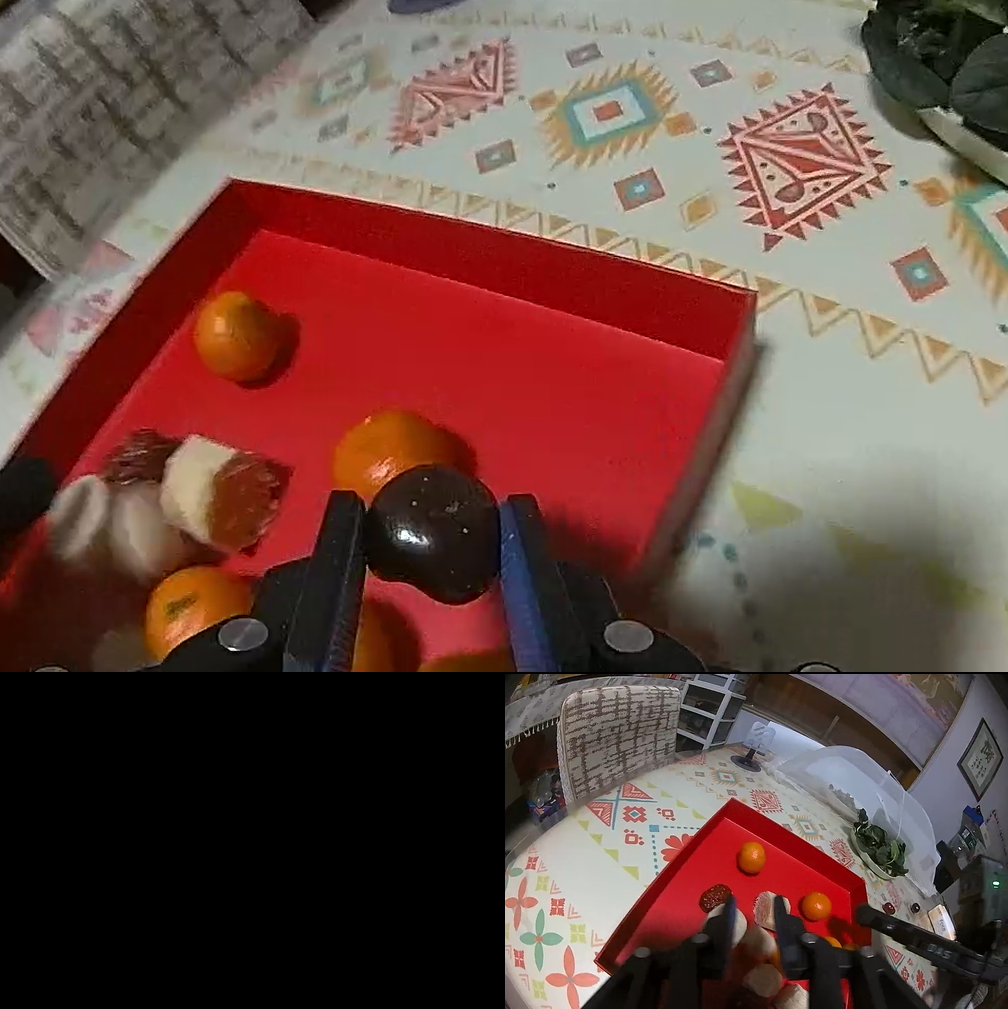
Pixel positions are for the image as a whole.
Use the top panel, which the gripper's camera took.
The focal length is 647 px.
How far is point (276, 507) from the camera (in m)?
0.21
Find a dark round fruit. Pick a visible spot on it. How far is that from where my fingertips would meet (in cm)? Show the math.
Where the fingertips would meet: at (427, 522), depth ≈ 12.9 cm
Dark round fruit: at (434, 534), depth ≈ 11.9 cm
Forward = object depth − fingertip depth = 11.9 − 12.9 = -1.0 cm
Right of the fingertips ≈ 0.1 cm
Down from the fingertips ≈ 0.0 cm
Distance = √(forward² + right² + down²) = √((-1.0)² + 0.1² + 0.0²) = 1.0 cm
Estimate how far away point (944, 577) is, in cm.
11.9
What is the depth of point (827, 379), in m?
0.17
